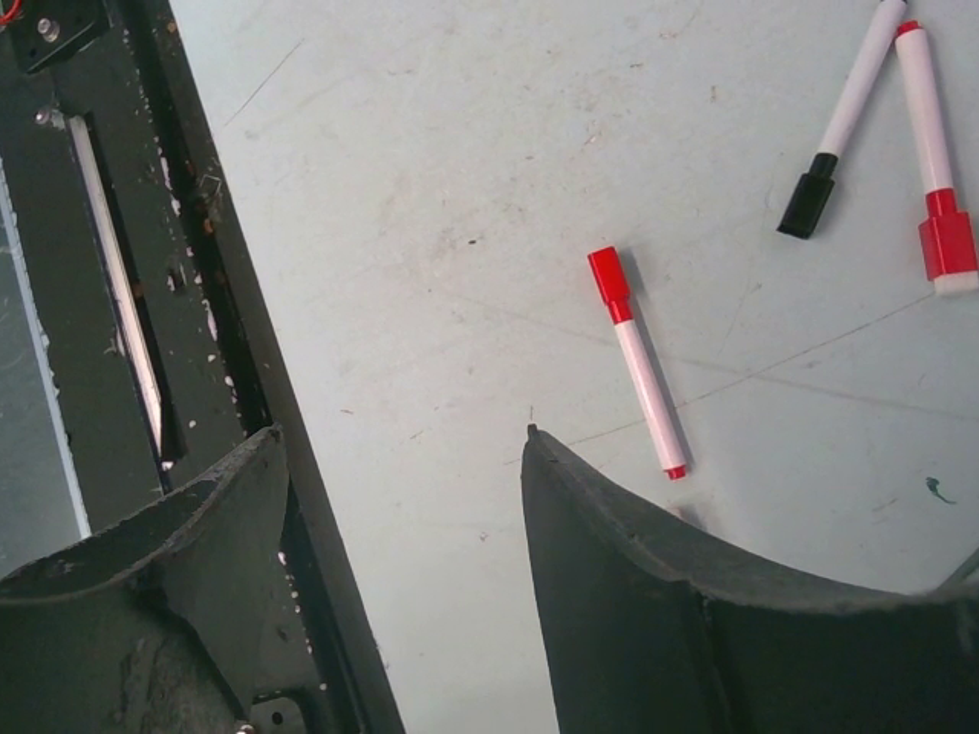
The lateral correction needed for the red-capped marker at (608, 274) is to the right.
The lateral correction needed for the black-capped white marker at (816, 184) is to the right.
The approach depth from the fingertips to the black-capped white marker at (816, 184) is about 0.144 m.
